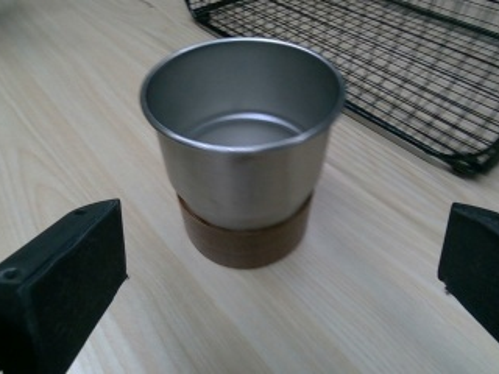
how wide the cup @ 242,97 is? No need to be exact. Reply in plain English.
The true width of the cup @ 242,97 is 7 centimeters.
